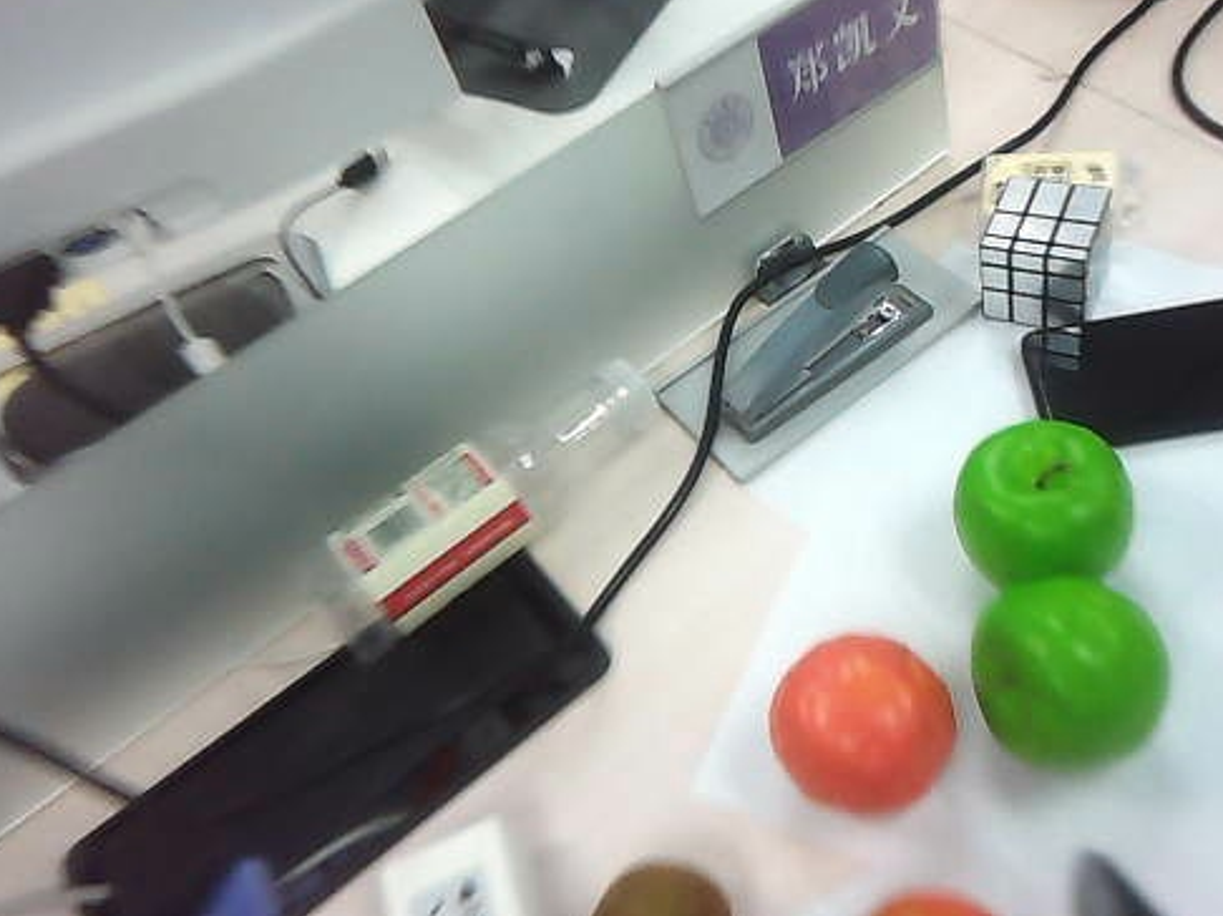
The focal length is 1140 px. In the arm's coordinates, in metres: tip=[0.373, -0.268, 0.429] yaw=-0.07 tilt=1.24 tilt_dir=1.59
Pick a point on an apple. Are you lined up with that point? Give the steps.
Apple: pixel (1043, 504)
Spot straight below the gripper: below the image
Gap right in the image ≈ 0.050 m
Gap up in the image ≈ 0.265 m
Image right, in the arm's axes = (cos(yaw), sin(yaw)) = (cos(-0.07), sin(-0.07)) = (0.998, -0.070)
Image up, in the arm's axes = (-sin(yaw), cos(yaw)) = (0.070, 0.998)
Move = gap right * image right + gap up * image up = 0.050 * (0.998, -0.070) + 0.265 * (0.070, 0.998) = (0.068, 0.261) m
New position = tip + move = (0.373, -0.268) + (0.068, 0.261) = (0.441, -0.007) m
Distance to move = sqrt(0.068^2 + 0.261^2) = 0.270 m
Lined up (within 0.02 m)? 0.270 >= 0.02, so no
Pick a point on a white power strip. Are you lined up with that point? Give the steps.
White power strip: pixel (456, 899)
Spot straight below the gripper: below the image
Gap right in the image ≈ -0.212 m
Gap up in the image ≈ 0.126 m
Image right, in the arm's axes = (cos(yaw), sin(yaw)) = (cos(-0.07), sin(-0.07)) = (0.998, -0.070)
Image up, in the arm's axes = (-sin(yaw), cos(yaw)) = (0.070, 0.998)
Move = gap right * image right + gap up * image up = -0.212 * (0.998, -0.070) + 0.126 * (0.070, 0.998) = (-0.203, 0.141) m
New position = tip + move = (0.373, -0.268) + (-0.203, 0.141) = (0.170, -0.127) m
Distance to move = sqrt((-0.203)^2 + 0.141^2) = 0.247 m
Lined up (within 0.02 m)? 0.247 >= 0.02, so no
